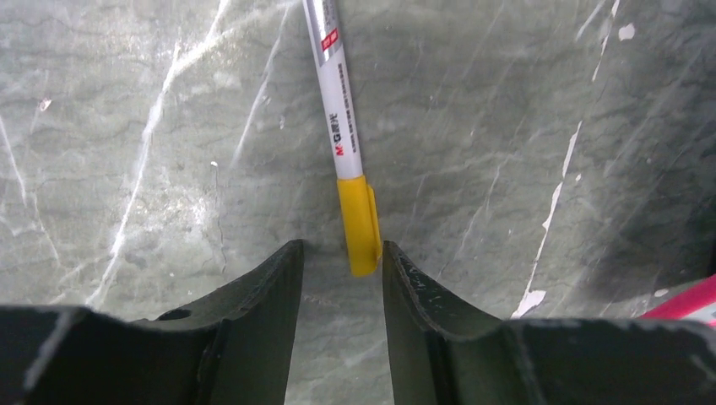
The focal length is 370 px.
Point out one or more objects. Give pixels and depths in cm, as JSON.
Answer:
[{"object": "marker", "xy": [336, 118], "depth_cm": 12.9}]

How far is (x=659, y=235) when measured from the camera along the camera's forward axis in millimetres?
185

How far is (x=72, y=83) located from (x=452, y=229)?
152 mm

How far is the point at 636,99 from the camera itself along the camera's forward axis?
0.513 feet

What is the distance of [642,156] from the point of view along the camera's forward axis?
0.167 m

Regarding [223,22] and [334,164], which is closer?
[223,22]

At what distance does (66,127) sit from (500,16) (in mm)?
159

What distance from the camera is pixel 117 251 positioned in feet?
0.458

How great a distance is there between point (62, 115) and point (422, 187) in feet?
0.434

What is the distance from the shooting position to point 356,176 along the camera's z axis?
5.40 inches

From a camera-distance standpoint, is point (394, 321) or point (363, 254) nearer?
point (394, 321)

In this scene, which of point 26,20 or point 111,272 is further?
point 111,272

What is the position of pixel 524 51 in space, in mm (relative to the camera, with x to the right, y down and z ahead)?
(65, -60, 141)

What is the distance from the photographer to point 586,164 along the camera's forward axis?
0.163 m

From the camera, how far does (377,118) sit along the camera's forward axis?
140 mm

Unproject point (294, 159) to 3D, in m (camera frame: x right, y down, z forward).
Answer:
(-0.024, -0.017, 0.139)

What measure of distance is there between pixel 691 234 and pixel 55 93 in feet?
0.941

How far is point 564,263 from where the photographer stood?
180 millimetres
